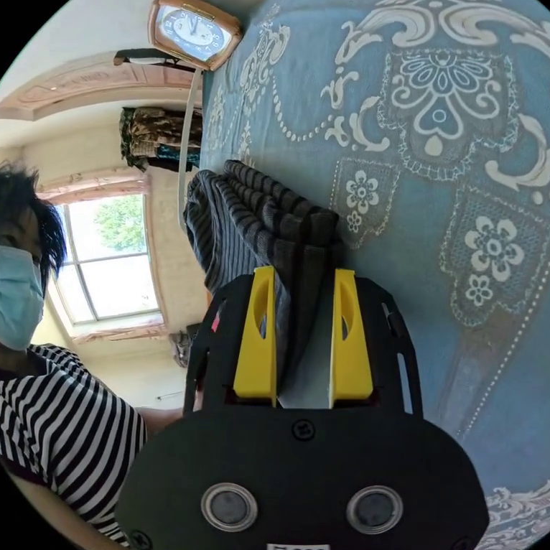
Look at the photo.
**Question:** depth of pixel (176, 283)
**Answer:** approximately 2.98 m

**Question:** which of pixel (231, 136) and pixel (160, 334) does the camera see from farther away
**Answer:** pixel (160, 334)

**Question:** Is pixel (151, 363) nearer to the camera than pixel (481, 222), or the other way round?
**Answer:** pixel (481, 222)

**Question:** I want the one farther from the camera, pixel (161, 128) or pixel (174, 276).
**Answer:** pixel (174, 276)

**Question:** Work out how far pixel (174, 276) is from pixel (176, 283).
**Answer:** approximately 0.13 m

